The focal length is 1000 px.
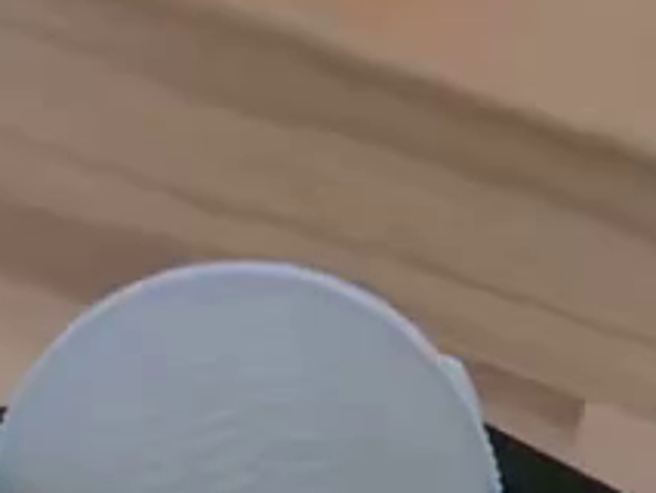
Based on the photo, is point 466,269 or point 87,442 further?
point 466,269

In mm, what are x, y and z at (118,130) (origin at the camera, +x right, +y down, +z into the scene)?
(-80, -44, 373)

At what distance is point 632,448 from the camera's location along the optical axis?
0.391 meters

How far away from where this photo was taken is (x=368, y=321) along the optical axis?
0.088m

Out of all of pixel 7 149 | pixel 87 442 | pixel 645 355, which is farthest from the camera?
pixel 645 355

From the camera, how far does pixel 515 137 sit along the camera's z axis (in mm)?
396

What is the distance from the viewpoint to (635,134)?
0.245m

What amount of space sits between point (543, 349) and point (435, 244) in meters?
0.055

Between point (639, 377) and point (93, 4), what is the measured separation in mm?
247

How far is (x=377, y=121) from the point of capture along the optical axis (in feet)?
1.275

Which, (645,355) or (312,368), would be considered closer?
(312,368)

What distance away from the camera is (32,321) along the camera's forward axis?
0.361 m

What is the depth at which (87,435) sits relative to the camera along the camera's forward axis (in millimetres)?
84

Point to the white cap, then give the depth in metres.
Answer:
(241, 469), 0.085 metres

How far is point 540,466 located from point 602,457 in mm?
311

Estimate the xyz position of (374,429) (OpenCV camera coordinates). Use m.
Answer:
(0.004, 0.016, 0.087)

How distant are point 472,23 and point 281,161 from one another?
0.151 metres

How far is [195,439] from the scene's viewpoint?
0.085 m
